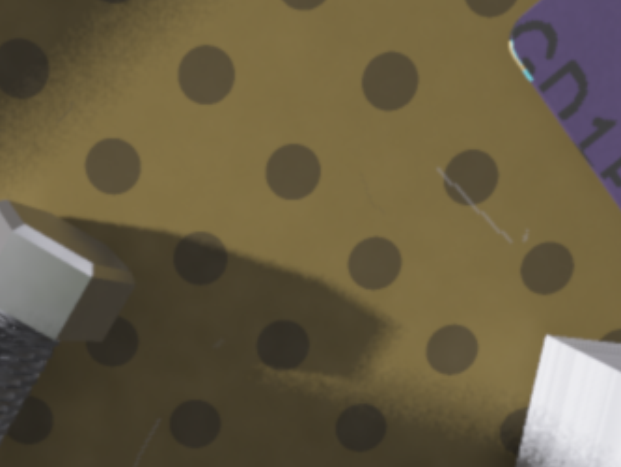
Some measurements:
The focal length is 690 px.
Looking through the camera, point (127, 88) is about 8.0 centimetres away.
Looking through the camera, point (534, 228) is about 9.1 centimetres away.
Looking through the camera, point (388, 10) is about 8.5 centimetres away.
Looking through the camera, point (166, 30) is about 8.0 centimetres away.
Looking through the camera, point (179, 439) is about 8.6 centimetres away.
